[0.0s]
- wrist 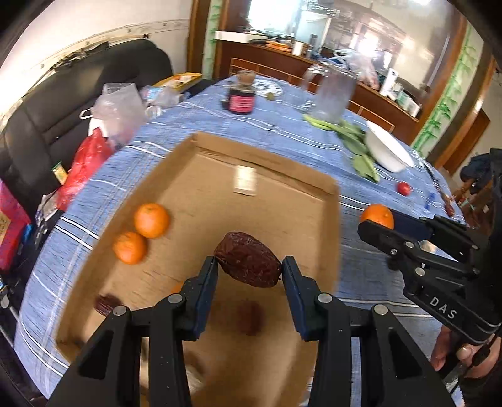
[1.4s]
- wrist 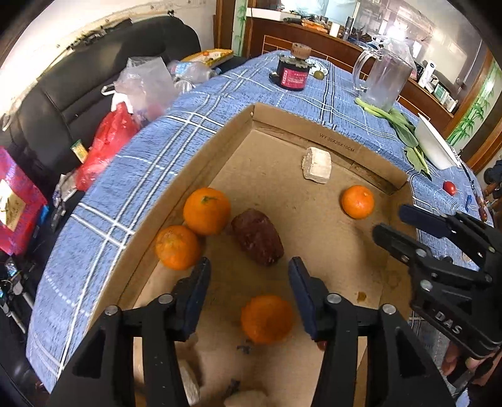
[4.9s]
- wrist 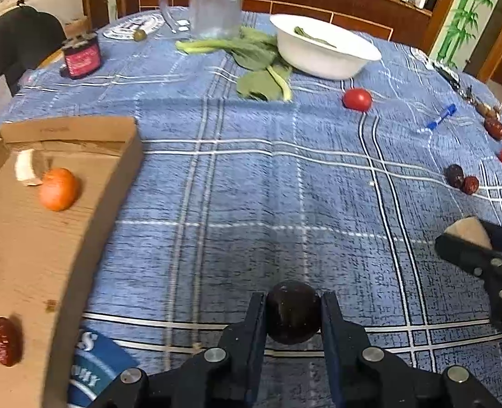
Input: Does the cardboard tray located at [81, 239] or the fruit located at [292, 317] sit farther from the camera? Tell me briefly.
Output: The cardboard tray, by depth.
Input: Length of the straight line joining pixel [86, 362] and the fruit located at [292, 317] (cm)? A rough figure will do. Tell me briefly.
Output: Best guess: 13cm.
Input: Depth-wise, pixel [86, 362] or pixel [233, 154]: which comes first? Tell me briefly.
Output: Pixel [86, 362] is closer to the camera.
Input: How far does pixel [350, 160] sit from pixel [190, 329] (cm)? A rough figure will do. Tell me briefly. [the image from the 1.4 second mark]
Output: It's about 22cm.
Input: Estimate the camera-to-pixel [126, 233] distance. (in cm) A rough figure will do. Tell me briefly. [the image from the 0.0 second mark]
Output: I'd estimate 15cm.
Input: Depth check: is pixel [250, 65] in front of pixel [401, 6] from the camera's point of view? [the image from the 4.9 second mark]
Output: Yes
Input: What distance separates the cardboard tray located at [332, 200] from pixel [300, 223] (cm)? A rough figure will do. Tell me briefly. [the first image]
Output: They're about 5cm apart.
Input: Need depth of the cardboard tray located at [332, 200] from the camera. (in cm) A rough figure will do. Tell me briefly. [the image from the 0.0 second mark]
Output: Estimated at 23cm.
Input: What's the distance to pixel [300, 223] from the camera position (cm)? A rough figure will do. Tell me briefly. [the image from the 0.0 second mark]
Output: Around 22cm.
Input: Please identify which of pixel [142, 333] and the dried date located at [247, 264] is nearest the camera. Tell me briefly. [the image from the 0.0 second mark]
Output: Going with pixel [142, 333].
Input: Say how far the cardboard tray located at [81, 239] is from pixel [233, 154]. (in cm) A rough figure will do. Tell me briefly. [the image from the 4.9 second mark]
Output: Around 14cm, point to point.
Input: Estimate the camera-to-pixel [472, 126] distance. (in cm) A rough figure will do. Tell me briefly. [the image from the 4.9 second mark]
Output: That's 31cm.
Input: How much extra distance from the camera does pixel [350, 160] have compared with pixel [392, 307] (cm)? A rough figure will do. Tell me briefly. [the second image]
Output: Estimated 13cm.
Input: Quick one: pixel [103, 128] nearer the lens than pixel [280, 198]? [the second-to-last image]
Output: No
